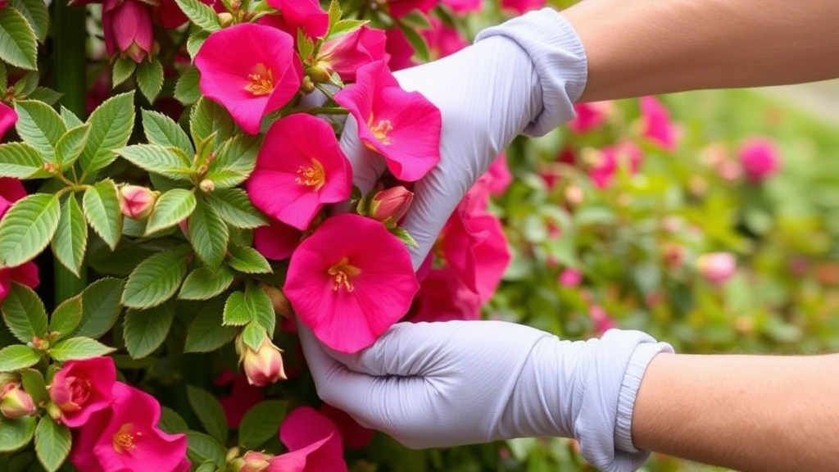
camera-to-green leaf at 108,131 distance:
77 cm.
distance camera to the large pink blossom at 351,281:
80 cm.
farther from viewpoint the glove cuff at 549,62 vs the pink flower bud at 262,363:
The glove cuff.
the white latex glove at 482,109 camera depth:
87 cm.
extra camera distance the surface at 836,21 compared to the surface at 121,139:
16 cm.
